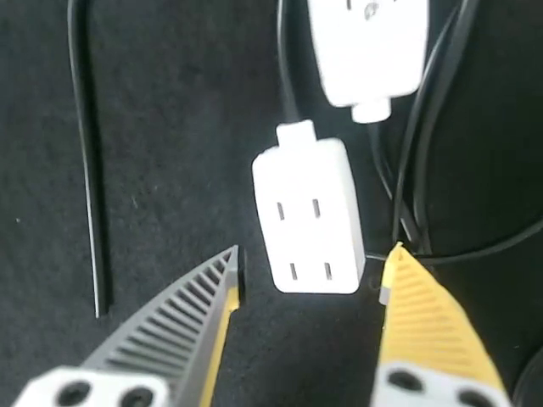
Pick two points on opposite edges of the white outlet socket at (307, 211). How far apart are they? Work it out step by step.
Physical size ≈ 5.7 cm
Edges: (294, 123), (319, 293)
Apparent size = √((319 - 294)² + (293 - 123)²) = 172 px
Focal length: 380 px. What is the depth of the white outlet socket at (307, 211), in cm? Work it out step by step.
Distance = focal length · physical size / apparent size = 380 · 5.7 / 172 = 12.6 cm
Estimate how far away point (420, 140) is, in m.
0.135
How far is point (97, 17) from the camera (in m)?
0.122
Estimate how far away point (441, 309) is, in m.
0.098
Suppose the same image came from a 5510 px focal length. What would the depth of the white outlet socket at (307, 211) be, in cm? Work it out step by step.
Distance = focal length · physical size / apparent size = 5510 · 5.7 / 172 = 182.6 cm
